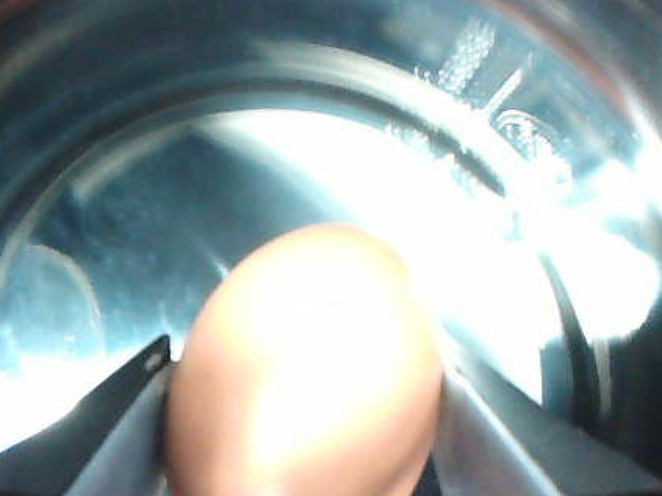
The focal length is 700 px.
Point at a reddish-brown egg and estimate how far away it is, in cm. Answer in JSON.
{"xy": [305, 313], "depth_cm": 10.7}
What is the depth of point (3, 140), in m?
0.15
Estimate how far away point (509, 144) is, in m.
0.16
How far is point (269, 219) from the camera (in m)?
0.16
